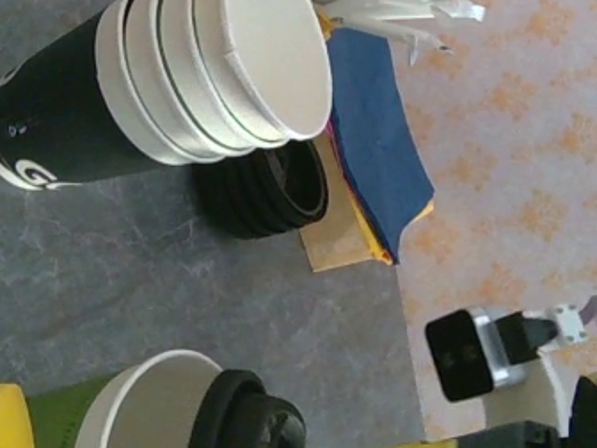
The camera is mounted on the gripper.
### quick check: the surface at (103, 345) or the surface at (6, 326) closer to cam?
That's the surface at (6, 326).

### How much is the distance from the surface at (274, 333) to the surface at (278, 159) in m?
Close to 0.133 meters.

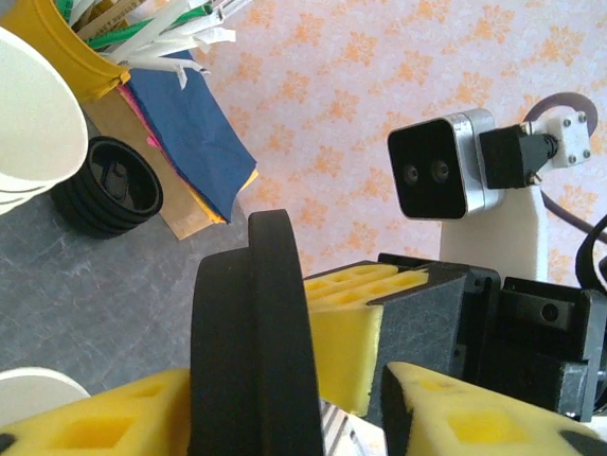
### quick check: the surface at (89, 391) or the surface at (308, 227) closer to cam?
That's the surface at (89, 391).

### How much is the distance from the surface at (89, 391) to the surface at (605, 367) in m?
Close to 0.359 meters.

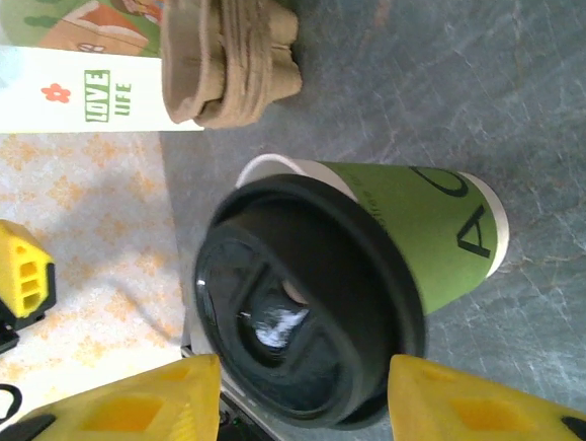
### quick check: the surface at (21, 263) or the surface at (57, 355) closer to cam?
That's the surface at (21, 263).

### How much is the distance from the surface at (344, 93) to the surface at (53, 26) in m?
Close to 0.278 meters.

